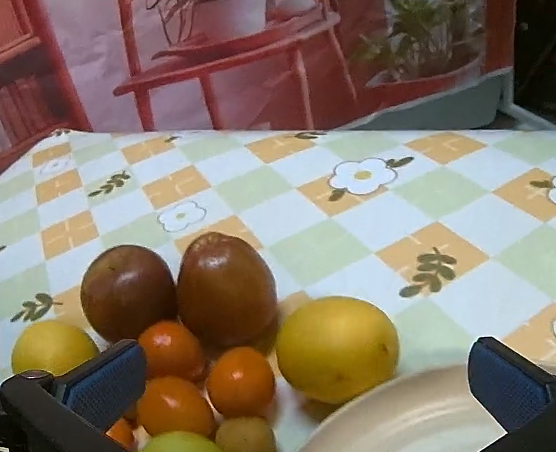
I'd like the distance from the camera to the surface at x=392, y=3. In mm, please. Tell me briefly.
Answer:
The camera sees the surface at x=392, y=3 at a depth of 1001mm.
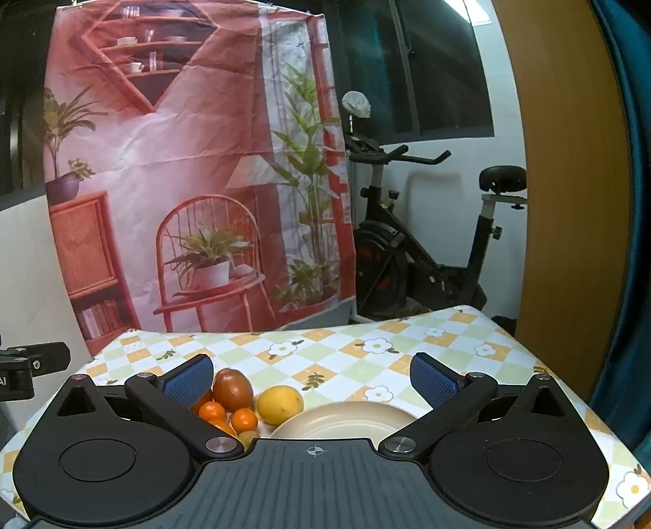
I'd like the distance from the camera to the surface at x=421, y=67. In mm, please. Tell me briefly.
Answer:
The camera sees the surface at x=421, y=67 at a depth of 1338mm.
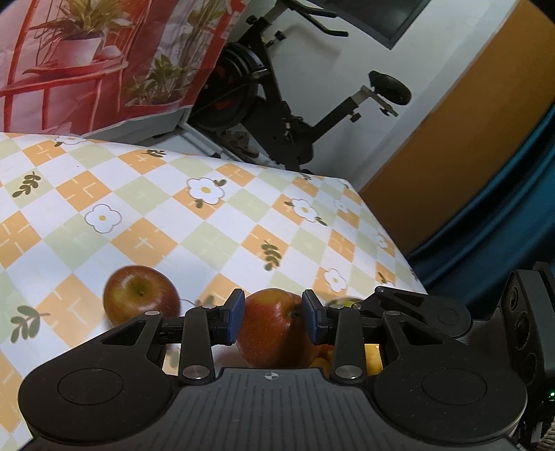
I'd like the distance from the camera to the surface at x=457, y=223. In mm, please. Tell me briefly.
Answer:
The camera sees the surface at x=457, y=223 at a depth of 766mm.
